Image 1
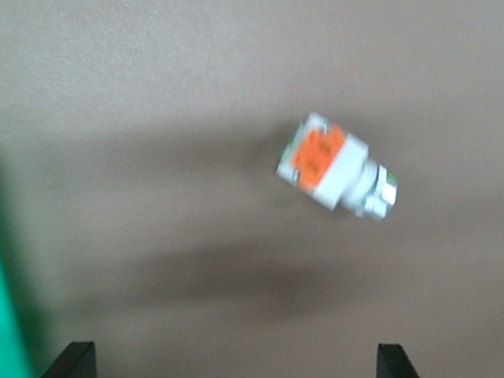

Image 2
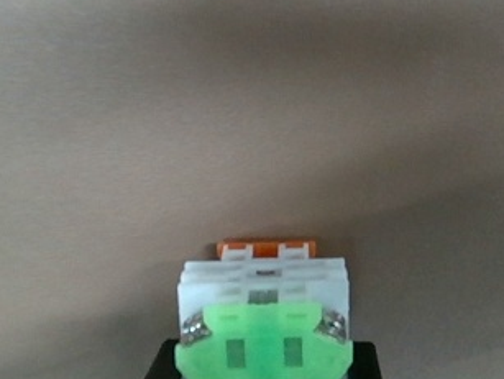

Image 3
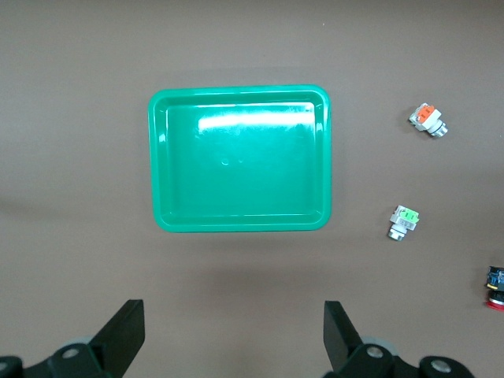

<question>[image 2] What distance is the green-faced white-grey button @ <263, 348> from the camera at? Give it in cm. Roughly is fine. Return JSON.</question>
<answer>{"estimate_cm": 14}</answer>
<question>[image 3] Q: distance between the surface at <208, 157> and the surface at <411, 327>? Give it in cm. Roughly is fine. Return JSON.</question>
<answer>{"estimate_cm": 52}</answer>
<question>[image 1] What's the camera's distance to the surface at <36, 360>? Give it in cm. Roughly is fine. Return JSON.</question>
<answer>{"estimate_cm": 29}</answer>
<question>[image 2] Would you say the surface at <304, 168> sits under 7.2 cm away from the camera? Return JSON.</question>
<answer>{"estimate": false}</answer>
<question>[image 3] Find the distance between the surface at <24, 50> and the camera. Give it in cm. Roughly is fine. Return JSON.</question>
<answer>{"estimate_cm": 58}</answer>
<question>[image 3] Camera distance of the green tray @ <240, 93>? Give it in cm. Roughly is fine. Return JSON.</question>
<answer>{"estimate_cm": 55}</answer>
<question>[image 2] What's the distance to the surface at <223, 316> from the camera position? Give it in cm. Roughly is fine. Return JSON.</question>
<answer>{"estimate_cm": 14}</answer>
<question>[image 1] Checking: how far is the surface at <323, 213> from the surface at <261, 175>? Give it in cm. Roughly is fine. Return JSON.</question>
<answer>{"estimate_cm": 5}</answer>
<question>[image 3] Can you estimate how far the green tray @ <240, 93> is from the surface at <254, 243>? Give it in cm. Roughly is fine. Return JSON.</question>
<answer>{"estimate_cm": 28}</answer>
